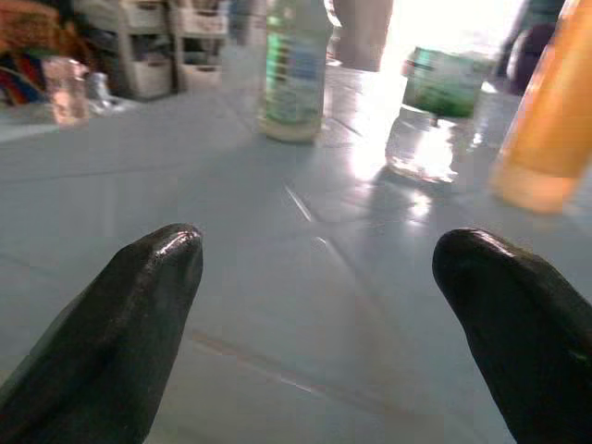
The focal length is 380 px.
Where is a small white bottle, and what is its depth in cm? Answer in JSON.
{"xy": [299, 25], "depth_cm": 30.3}
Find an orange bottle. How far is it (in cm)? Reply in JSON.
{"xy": [539, 170], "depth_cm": 27.5}
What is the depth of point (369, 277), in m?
0.181
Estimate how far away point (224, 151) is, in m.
0.297
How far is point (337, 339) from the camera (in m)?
0.146
